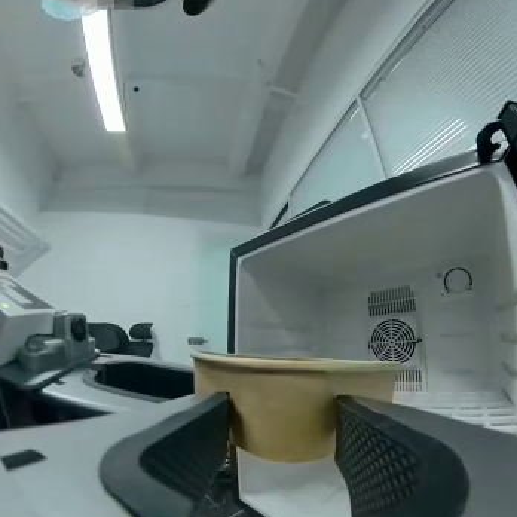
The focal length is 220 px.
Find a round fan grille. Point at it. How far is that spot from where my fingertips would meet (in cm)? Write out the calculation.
Where the fingertips would meet: at (273, 395), depth ≈ 10.7 cm
Round fan grille: at (392, 340), depth ≈ 37.2 cm
Forward = object depth - fingertip depth = 37.2 - 10.7 = 26.5 cm
Right of the fingertips ≈ 19.5 cm
Down from the fingertips ≈ 3.7 cm
Distance = √(forward² + right² + down²) = √(26.5² + 19.5² + 3.7²) = 33.1 cm
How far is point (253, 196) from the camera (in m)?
3.04
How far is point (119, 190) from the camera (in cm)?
234.4
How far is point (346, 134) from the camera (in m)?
1.21
